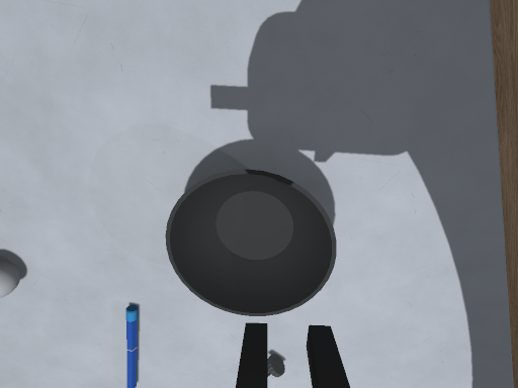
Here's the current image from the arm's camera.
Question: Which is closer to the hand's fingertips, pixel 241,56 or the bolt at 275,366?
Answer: pixel 241,56

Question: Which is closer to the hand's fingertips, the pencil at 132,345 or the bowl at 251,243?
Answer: bowl

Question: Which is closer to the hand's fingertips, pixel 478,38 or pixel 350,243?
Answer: pixel 350,243

